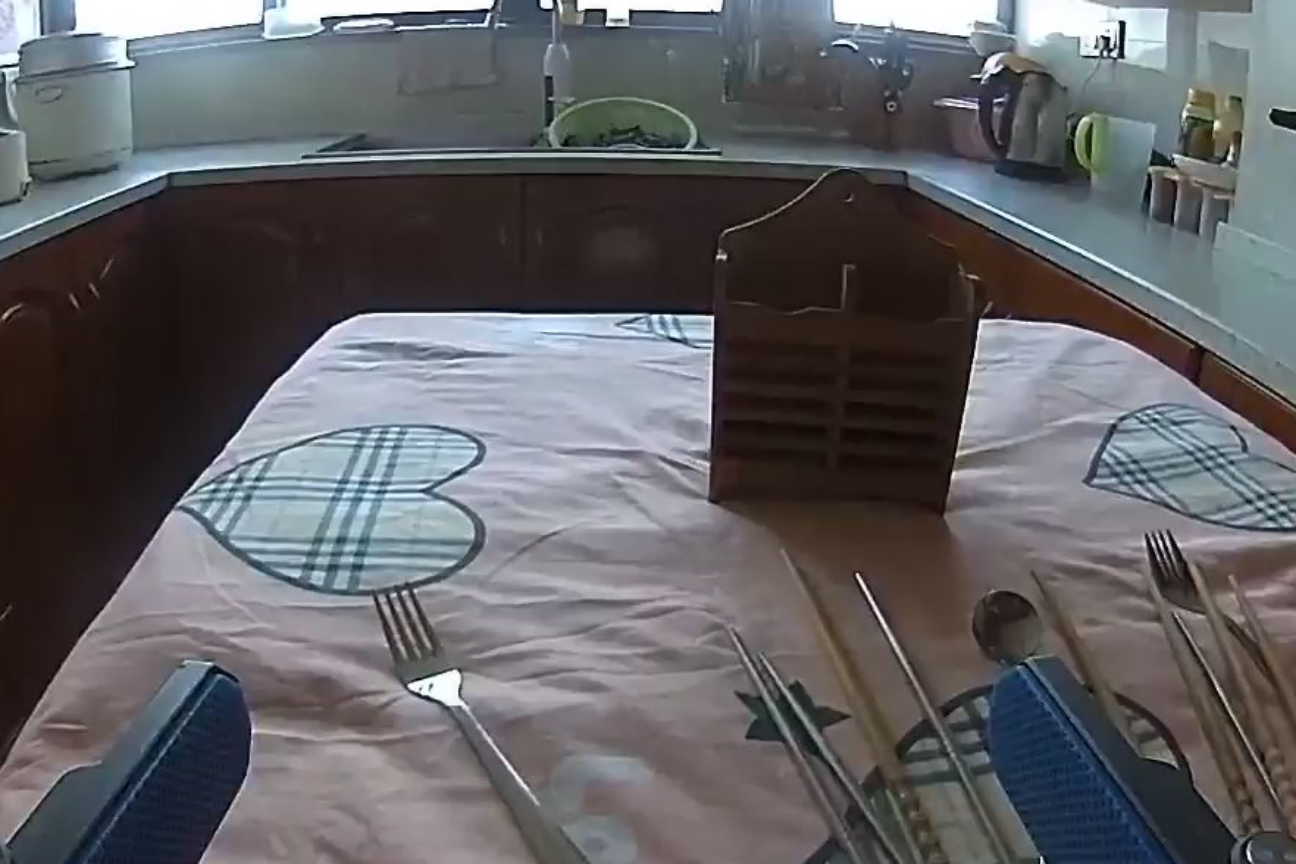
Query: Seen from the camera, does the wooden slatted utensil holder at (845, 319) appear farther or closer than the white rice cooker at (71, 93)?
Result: closer
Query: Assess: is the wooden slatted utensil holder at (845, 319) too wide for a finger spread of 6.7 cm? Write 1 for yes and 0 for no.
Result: 1
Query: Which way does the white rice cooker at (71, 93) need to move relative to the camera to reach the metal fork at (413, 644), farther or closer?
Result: closer
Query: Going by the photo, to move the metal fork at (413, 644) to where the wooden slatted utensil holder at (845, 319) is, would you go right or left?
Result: right
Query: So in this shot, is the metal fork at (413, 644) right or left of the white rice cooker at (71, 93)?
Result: right
